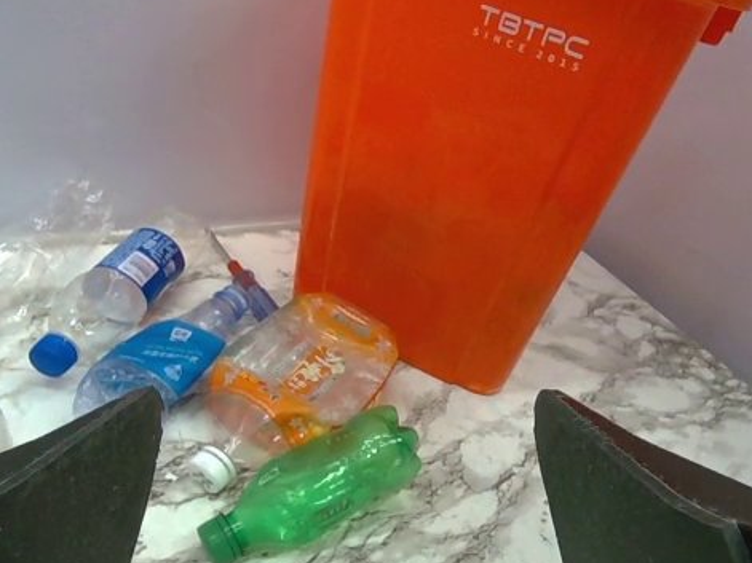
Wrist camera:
Say someone nudges the blue-capped bottle at <102, 305> straight away from the middle of the picture. Would it slide left or right?
left
Sideways bump of the blue-capped bottle at <102, 305> with the gripper: trailing edge is left or right, camera view?
right
If this picture were projected onto a screen, which side would the orange bin at <500, 74> be on for the audience in front: right or left?
right
